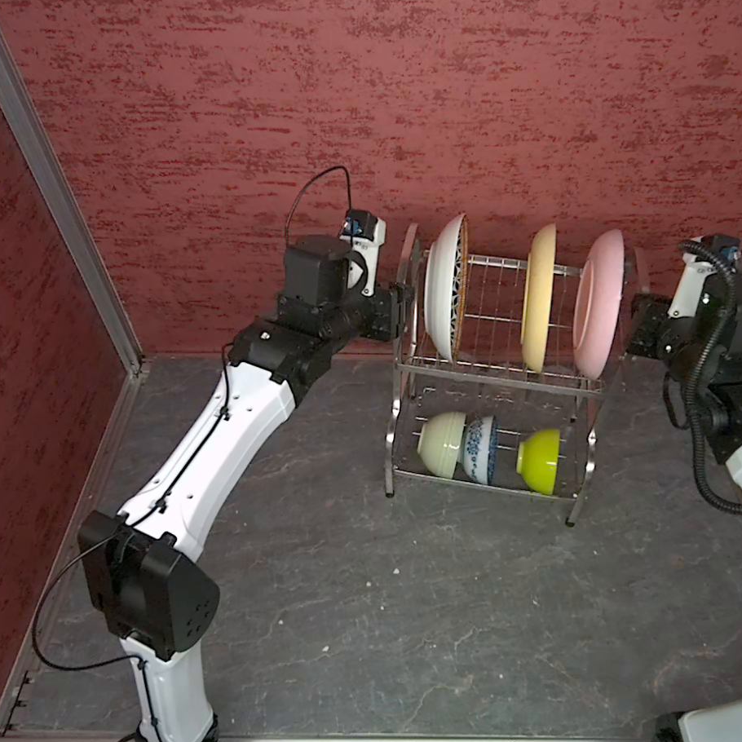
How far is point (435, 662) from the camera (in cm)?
85.2
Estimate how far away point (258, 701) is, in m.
0.82
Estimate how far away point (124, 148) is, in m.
0.93
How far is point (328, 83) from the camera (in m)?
0.84
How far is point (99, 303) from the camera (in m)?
1.13
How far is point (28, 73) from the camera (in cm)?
84.0
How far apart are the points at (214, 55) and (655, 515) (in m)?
0.98
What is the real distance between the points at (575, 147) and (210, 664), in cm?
94.7
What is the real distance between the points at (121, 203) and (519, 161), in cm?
66.2
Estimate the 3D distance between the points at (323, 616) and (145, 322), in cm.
70.2
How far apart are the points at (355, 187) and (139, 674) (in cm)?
75.7
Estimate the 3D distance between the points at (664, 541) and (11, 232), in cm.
113.0
